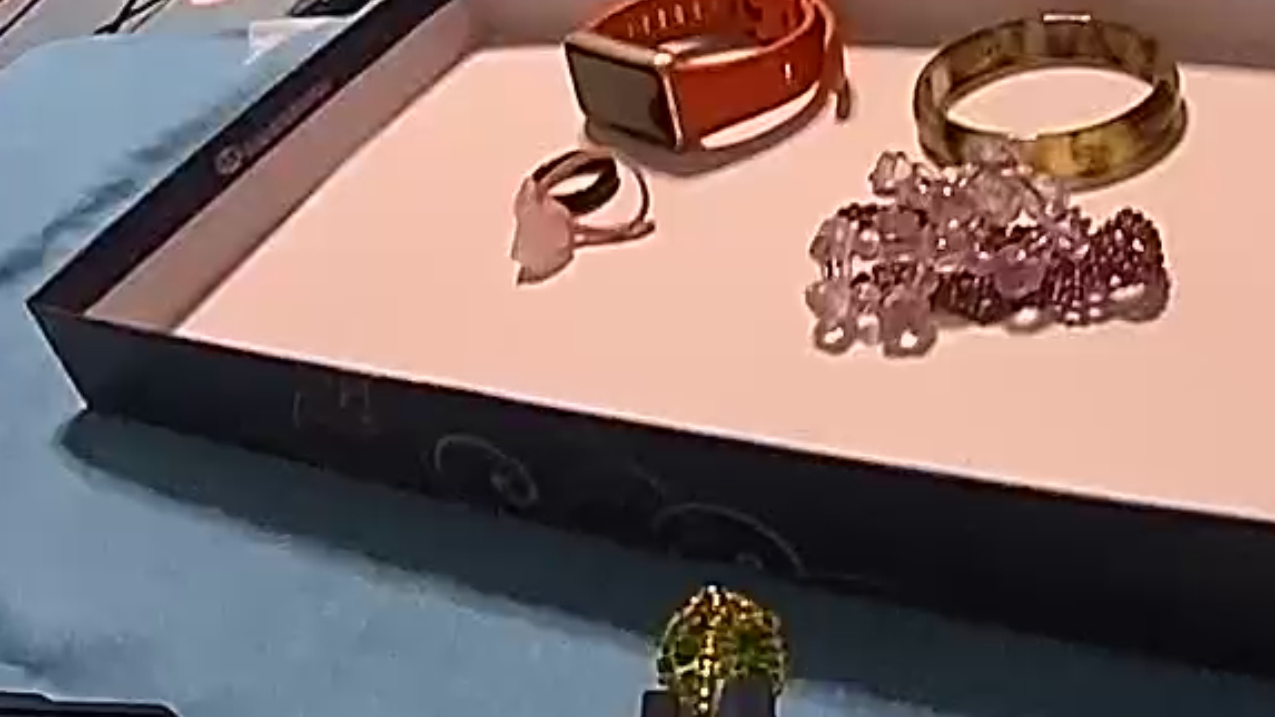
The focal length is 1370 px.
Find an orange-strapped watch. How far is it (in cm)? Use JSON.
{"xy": [788, 54], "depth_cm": 32.4}
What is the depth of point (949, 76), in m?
0.32
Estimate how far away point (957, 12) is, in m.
0.34
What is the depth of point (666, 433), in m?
0.21
